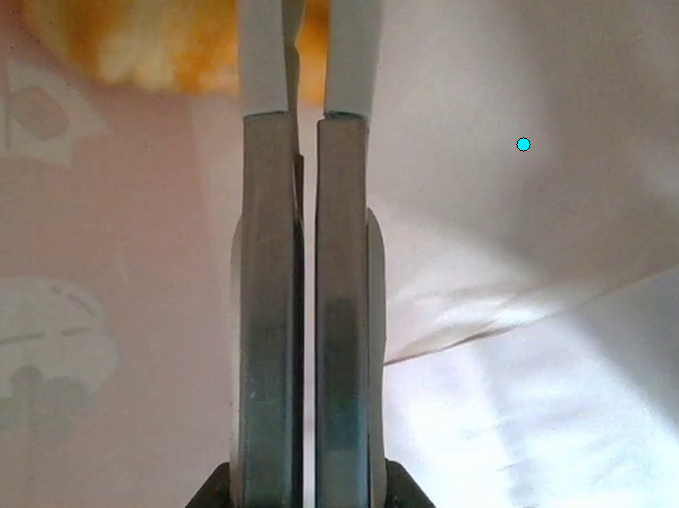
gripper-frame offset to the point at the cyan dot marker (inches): 2 to the right, 2 up, 4 forward
